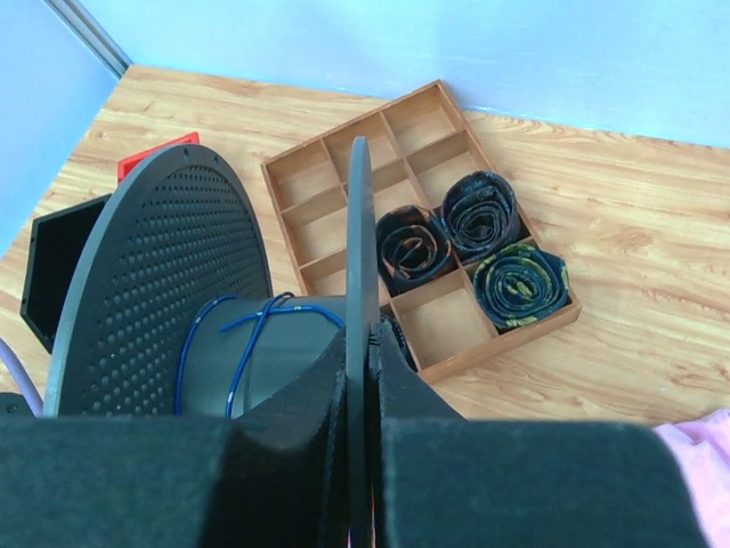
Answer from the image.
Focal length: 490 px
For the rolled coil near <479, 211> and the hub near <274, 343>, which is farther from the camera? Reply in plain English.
That's the rolled coil.

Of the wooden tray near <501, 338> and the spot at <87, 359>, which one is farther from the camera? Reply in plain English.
I'd go with the wooden tray near <501, 338>.

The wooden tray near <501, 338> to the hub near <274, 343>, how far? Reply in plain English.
Around 36.0 cm, point to point.

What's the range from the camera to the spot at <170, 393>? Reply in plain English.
Estimated at 15.0 cm.

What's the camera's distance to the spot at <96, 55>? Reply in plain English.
Close to 87.1 cm.

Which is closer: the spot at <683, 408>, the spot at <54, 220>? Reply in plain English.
That's the spot at <683, 408>.

